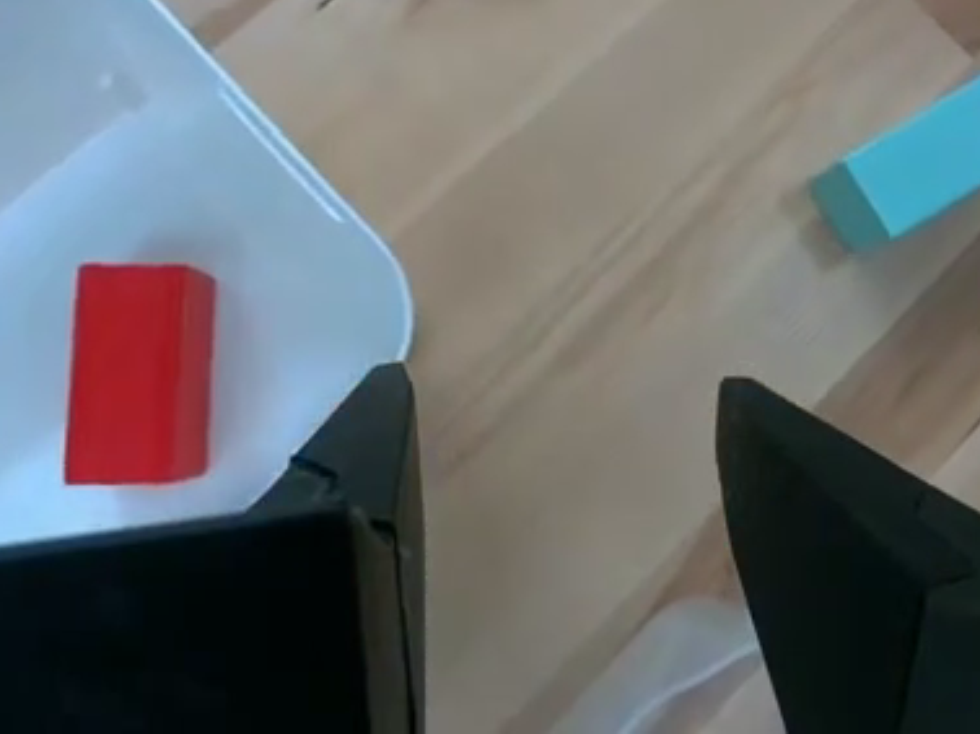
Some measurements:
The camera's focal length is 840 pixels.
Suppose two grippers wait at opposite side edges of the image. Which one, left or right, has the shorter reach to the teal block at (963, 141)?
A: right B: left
A: right
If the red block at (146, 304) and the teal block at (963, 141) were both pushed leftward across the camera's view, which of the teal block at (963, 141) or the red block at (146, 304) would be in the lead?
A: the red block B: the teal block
A: the red block
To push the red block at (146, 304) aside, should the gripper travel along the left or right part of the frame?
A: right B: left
B: left
